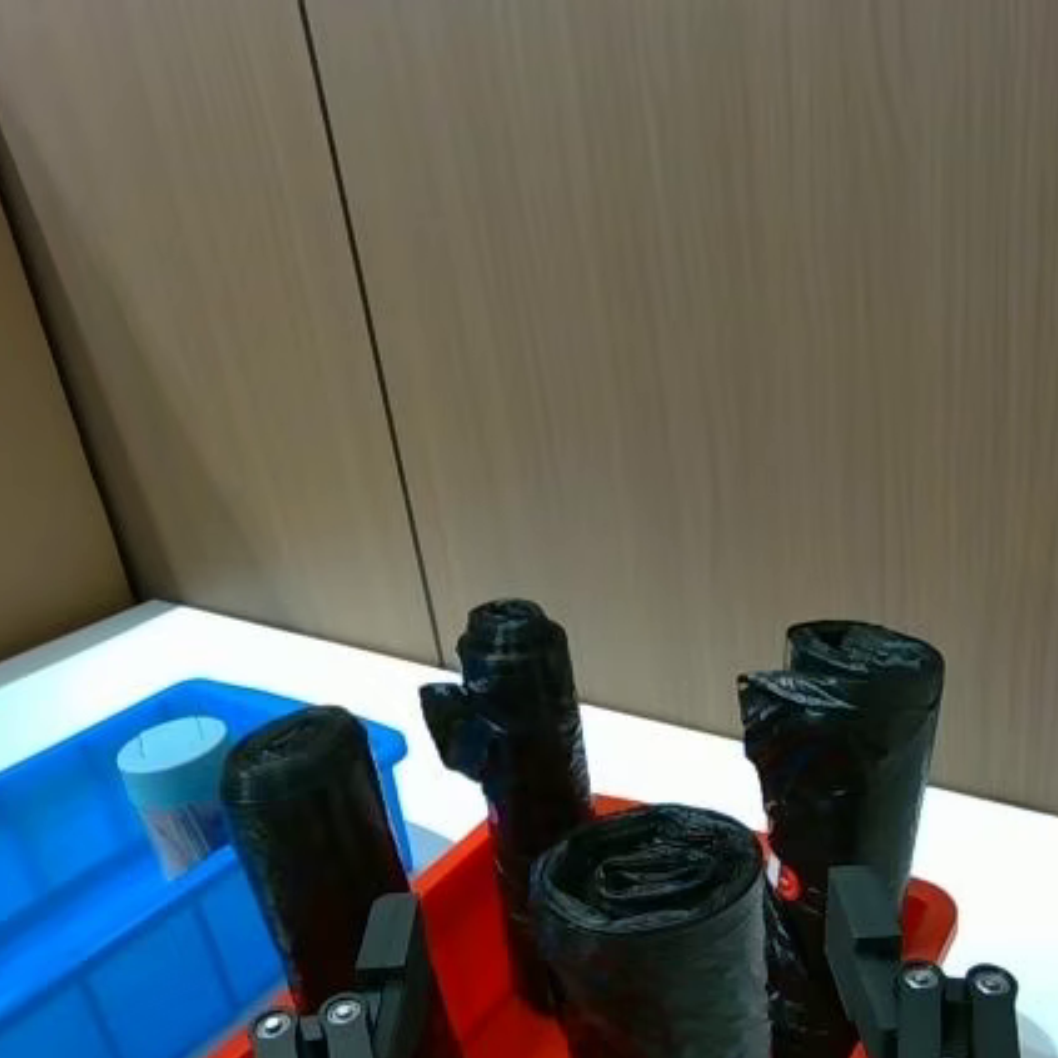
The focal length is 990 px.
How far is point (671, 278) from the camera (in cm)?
47.7
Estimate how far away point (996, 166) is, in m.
0.375
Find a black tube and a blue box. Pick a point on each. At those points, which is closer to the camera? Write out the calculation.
Black tube: at (649, 894), depth: about 19.7 cm
Blue box: at (33, 899), depth: about 48.5 cm
Compare the depths: 19.7 < 48.5
Closer: black tube
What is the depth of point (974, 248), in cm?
39.1
